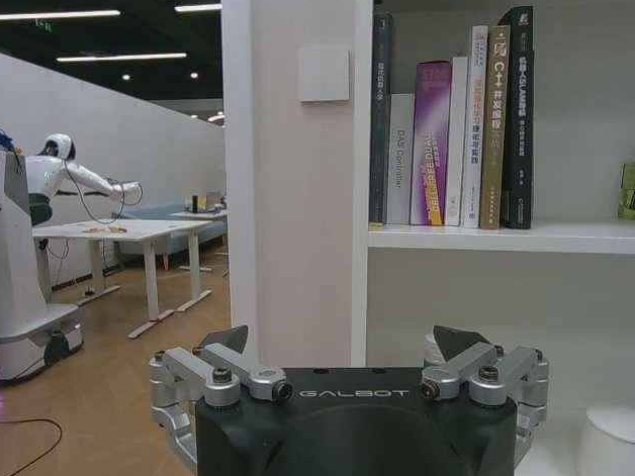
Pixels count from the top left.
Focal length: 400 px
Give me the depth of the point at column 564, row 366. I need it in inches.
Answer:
approx. 26.8 in
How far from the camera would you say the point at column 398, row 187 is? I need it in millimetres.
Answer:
approx. 521 mm
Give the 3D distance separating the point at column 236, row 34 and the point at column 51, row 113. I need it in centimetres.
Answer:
approx. 404.6 cm
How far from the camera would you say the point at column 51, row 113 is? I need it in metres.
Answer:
approx. 3.811 m
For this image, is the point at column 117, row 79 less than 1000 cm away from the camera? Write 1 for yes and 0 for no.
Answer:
1
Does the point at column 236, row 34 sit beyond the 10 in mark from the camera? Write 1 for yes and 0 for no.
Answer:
1
